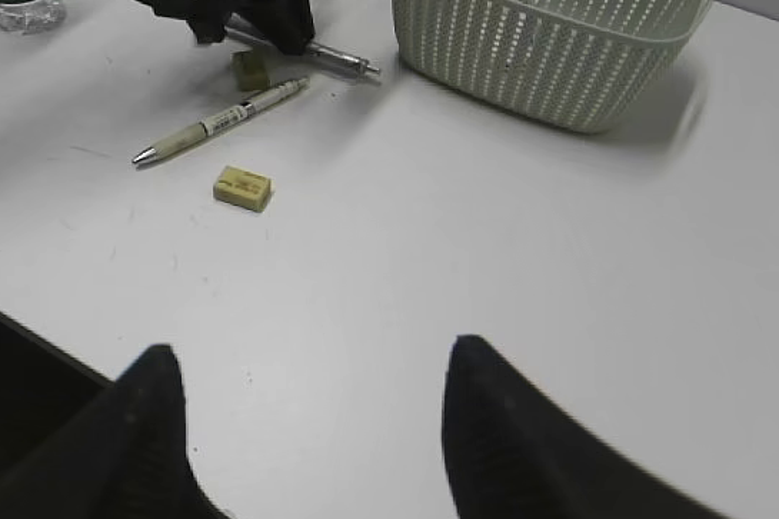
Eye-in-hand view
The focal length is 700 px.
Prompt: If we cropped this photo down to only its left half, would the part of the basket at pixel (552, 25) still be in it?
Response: no

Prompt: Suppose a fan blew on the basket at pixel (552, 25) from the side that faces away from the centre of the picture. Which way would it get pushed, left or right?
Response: left

